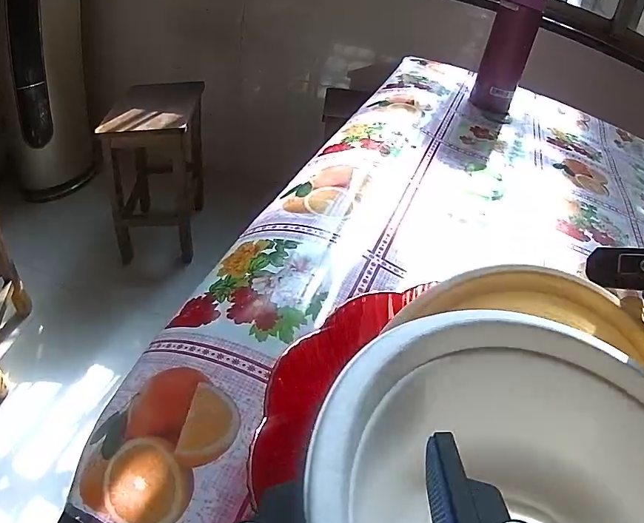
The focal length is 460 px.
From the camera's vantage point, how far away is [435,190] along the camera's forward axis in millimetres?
406

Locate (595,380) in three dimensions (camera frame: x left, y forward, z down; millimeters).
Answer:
(-95, 135, 40)

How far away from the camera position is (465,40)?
1.256 m

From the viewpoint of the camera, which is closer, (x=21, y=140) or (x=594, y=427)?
(x=594, y=427)

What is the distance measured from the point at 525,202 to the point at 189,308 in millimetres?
329

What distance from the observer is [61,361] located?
1.097 meters

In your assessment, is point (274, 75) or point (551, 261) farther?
point (274, 75)

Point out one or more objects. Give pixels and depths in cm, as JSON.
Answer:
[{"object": "tan bowl", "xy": [549, 290], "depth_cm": 16.4}, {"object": "bench", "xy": [152, 111], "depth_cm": 119.7}, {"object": "white bowl", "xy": [588, 436], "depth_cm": 13.2}, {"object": "purple flask", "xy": [513, 43], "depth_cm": 55.3}, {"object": "red scalloped plate", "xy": [320, 361], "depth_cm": 18.4}]

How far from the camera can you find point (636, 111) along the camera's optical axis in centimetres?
113.8

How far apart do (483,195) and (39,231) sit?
1641mm

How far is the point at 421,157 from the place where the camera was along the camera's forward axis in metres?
0.450

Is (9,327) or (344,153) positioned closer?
(344,153)

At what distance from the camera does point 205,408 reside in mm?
210

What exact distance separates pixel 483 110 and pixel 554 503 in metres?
0.594

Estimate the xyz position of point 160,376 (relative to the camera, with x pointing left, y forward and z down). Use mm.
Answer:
(88, 228, 58)

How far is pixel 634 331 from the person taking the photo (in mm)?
151

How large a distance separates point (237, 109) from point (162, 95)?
395mm

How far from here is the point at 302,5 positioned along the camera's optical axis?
53.09 inches
